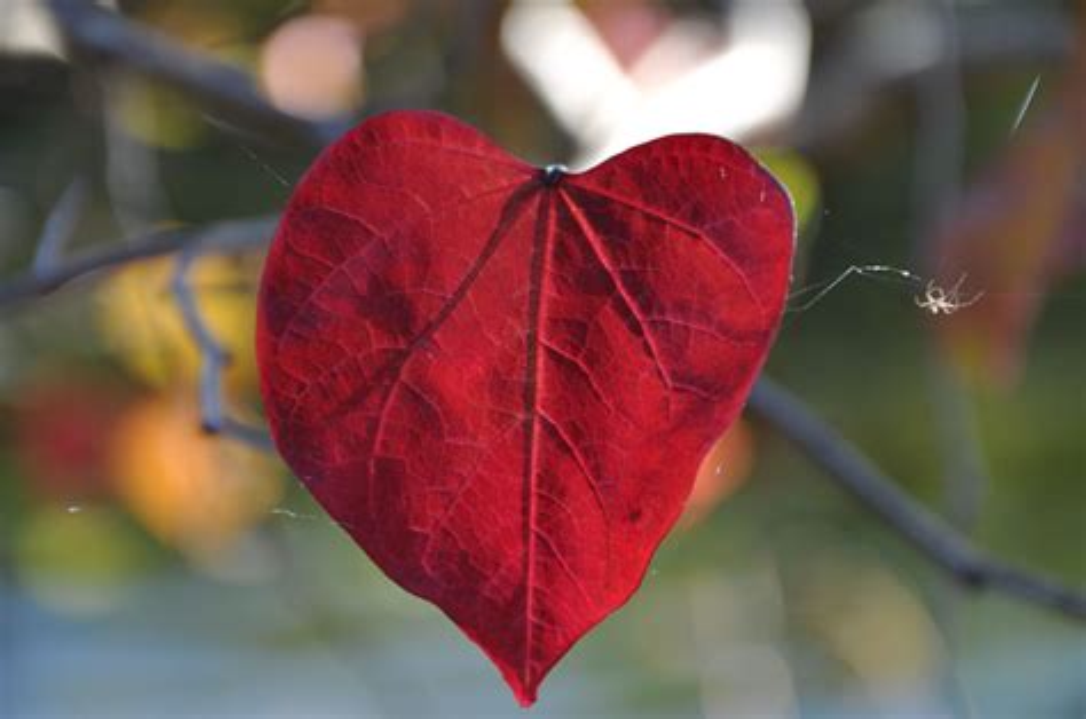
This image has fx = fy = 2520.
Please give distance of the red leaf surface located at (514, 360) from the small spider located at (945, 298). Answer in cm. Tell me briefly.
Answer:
Approximately 8.3 cm.
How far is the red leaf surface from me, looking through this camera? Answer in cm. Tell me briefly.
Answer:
Roughly 35.7 cm.
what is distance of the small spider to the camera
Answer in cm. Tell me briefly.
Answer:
The small spider sits about 40.3 cm away.
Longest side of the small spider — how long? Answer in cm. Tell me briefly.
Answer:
around 1.1 cm
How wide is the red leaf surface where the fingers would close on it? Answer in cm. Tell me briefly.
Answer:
Roughly 7.4 cm.
